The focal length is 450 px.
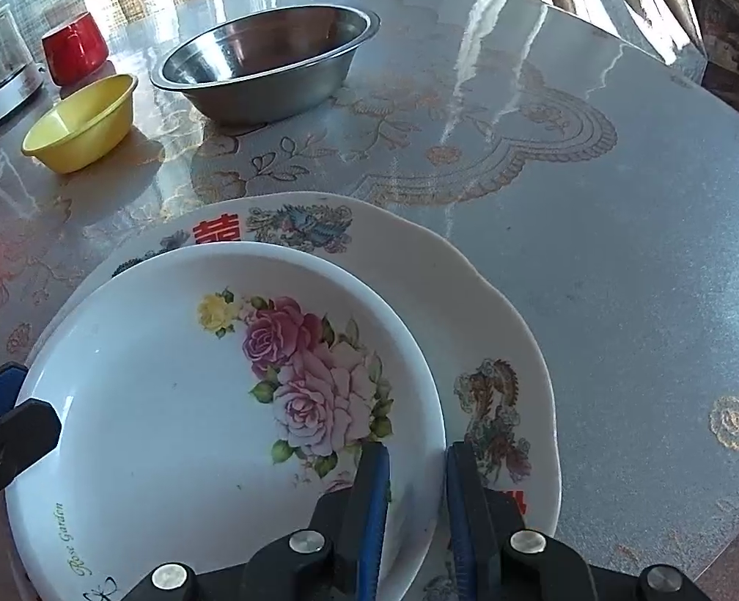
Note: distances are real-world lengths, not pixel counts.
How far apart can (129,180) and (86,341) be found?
18.6 cm

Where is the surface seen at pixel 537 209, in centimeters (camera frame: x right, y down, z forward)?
(9.1, -5.1, 23.2)

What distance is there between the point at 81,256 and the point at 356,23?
25.6cm

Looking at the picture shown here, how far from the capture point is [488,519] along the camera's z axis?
0.258 feet

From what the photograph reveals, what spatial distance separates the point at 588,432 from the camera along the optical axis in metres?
0.156

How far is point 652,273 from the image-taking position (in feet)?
0.656

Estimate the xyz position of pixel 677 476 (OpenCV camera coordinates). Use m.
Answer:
(0.121, 0.069, 0.139)

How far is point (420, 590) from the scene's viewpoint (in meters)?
0.100

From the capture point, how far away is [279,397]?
6.11 inches

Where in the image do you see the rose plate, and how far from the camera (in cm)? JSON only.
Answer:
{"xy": [195, 424], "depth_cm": 15.3}

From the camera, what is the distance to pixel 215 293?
0.162 meters

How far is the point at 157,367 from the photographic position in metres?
0.159

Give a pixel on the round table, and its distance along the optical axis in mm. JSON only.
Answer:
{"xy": [613, 233], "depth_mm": 218}

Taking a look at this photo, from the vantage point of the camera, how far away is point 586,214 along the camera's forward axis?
0.228 metres

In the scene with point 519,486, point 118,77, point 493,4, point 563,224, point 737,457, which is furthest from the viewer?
point 493,4

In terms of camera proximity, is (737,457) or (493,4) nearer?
(737,457)

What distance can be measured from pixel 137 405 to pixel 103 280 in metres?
0.056

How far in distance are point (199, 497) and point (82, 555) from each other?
0.165 feet

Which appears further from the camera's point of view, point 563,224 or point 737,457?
point 563,224
